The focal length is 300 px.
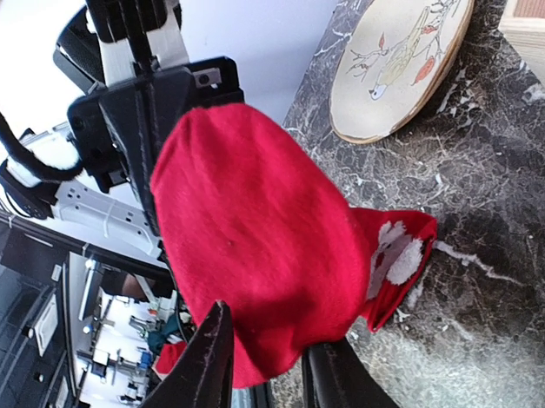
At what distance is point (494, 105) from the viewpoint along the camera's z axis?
0.443 ft

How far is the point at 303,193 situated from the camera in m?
0.073

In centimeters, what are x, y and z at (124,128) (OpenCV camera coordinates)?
(-6.0, -3.1, 10.9)

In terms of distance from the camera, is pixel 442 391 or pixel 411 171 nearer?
pixel 442 391

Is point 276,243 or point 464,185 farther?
point 464,185

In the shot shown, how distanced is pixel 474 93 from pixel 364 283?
164 millimetres

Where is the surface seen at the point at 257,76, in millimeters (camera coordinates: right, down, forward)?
(-31, -275, 604)

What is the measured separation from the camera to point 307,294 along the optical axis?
0.071 m

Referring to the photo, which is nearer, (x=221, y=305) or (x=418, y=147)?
(x=221, y=305)

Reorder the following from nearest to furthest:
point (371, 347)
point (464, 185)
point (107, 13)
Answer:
point (107, 13)
point (464, 185)
point (371, 347)

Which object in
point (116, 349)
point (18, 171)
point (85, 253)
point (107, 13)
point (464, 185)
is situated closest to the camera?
point (107, 13)

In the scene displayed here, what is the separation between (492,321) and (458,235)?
0.052 metres

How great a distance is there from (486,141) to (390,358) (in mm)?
140

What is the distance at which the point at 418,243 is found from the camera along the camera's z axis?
5.90 inches

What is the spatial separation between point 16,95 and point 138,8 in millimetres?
638

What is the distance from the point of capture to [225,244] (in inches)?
3.17

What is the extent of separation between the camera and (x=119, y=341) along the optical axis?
2.958 m

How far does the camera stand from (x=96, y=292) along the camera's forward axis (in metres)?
0.969

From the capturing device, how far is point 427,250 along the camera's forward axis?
155 millimetres

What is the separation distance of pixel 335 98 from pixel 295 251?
27.2 centimetres

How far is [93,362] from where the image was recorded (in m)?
2.601

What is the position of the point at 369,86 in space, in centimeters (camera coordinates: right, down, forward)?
(9.5, -11.5, 26.5)

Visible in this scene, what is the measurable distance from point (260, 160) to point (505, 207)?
127 millimetres
